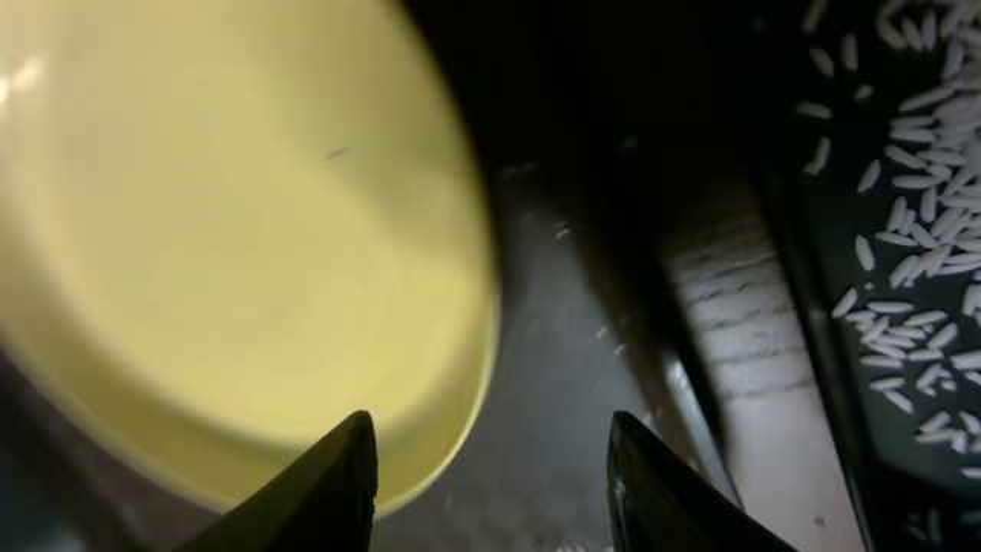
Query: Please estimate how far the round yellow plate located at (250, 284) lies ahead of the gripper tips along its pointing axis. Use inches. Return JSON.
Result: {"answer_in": 2.6}
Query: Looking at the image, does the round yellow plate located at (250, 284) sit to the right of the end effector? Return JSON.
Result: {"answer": false}
